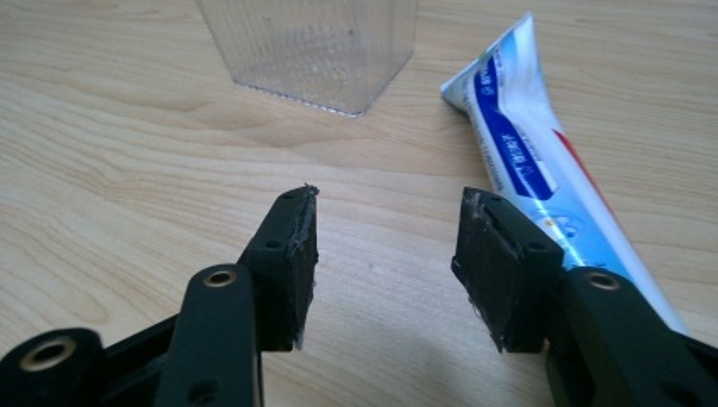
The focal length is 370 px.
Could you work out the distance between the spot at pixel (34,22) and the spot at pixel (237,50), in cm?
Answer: 26.1 centimeters
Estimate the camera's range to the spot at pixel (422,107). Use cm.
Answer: 21.2 centimeters
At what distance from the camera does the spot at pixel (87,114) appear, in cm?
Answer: 23.8 centimeters
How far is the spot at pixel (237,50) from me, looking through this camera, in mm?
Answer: 216 millimeters
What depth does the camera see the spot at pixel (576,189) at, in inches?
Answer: 5.0 inches
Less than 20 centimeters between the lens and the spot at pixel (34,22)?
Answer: No
